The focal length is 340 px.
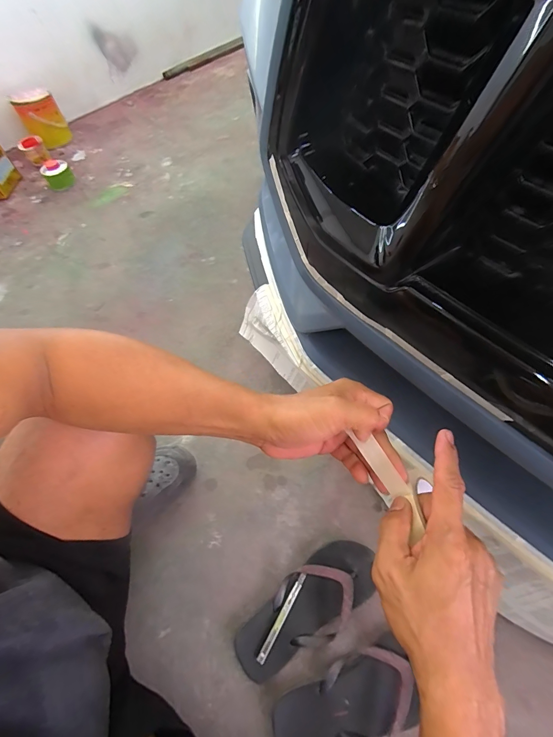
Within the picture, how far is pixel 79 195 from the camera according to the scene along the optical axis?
1271 millimetres

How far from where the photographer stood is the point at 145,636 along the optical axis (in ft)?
1.883

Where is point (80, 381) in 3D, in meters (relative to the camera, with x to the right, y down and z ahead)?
(-0.165, 0.011, 0.287)

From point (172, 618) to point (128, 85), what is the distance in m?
2.093

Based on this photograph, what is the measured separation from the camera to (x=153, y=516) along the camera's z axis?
0.650 metres

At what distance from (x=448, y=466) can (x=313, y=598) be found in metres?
0.453

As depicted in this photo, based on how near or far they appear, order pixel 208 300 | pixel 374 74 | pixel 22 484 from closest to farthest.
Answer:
pixel 374 74, pixel 22 484, pixel 208 300

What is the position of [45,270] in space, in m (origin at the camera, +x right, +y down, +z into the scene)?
(-0.725, -0.308, 1.072)

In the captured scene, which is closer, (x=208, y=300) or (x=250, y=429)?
(x=250, y=429)

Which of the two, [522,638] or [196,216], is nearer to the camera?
[522,638]

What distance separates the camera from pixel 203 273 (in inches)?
39.49

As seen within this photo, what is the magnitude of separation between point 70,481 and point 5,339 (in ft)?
0.509

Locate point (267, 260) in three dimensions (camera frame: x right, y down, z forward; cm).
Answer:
(-1.9, -23.2, 73.5)

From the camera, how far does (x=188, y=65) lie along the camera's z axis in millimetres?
1681

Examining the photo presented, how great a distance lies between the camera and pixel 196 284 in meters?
0.980

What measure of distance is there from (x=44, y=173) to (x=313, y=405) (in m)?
1.485

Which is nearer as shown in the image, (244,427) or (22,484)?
(244,427)

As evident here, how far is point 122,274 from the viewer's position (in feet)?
3.370

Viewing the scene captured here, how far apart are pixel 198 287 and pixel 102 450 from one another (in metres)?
0.694

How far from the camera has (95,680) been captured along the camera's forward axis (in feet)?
1.002

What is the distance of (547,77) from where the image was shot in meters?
0.164

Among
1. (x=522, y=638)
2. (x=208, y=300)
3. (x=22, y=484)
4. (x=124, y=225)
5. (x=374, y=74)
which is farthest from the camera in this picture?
(x=124, y=225)

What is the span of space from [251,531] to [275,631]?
0.515ft
